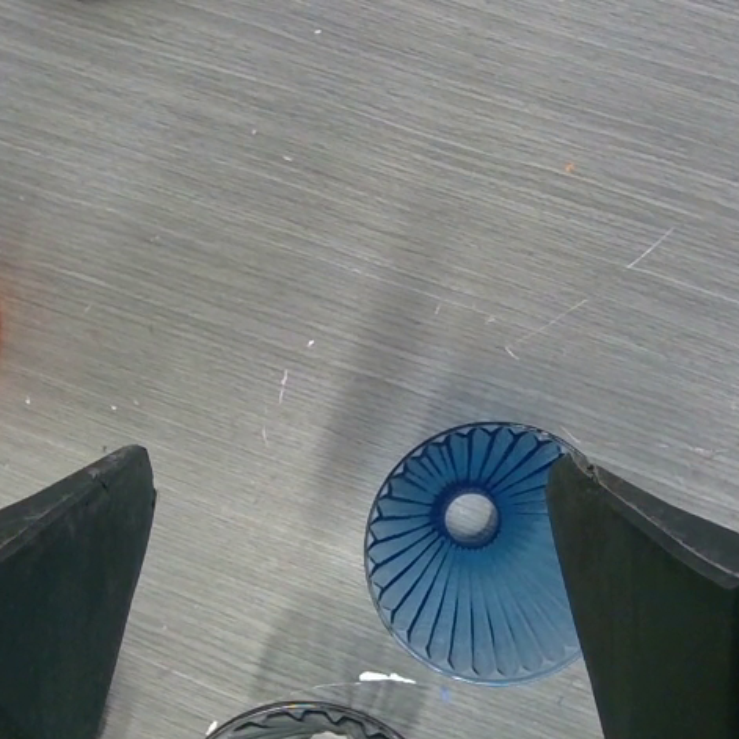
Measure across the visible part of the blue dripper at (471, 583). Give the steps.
True size: about 9.4 cm
Edge pixels: (460, 425), (478, 683)
Size in the image = sqrt((478 - 460)^2 + (683 - 425)^2) = 259 px
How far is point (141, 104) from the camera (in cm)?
33.7
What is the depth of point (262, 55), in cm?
33.3
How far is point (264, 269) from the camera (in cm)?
33.2
